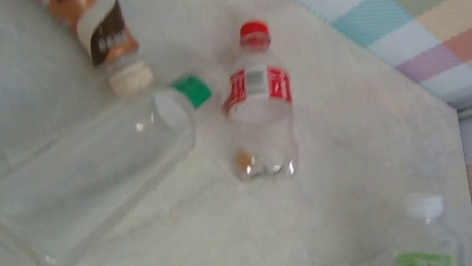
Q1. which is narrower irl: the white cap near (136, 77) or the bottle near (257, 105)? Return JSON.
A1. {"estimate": "white cap"}

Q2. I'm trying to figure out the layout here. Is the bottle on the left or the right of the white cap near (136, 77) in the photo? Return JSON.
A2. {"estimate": "right"}

